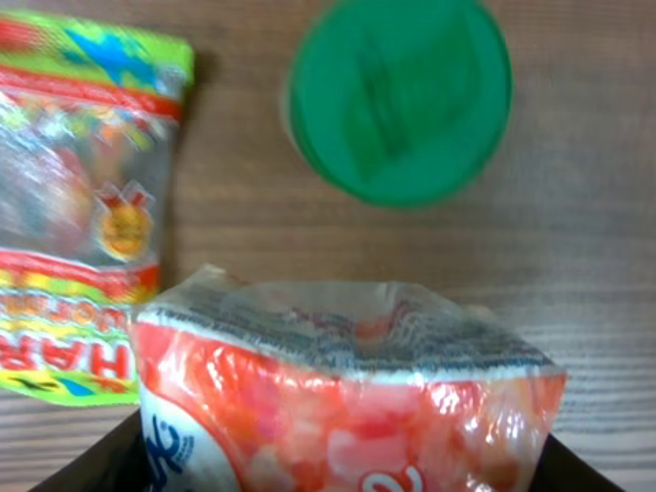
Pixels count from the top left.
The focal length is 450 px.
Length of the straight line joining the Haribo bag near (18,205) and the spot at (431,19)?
16.9 cm

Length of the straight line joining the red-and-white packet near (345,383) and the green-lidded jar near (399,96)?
9.0 cm

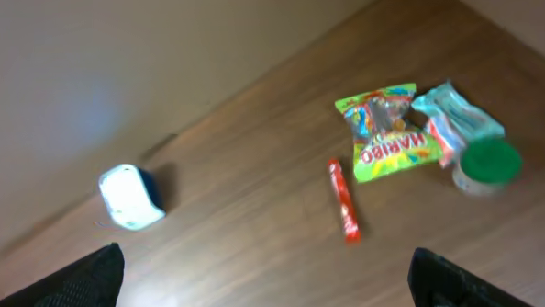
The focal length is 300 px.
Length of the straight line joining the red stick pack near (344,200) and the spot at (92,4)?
50.1 cm

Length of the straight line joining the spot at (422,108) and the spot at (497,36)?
21.6 cm

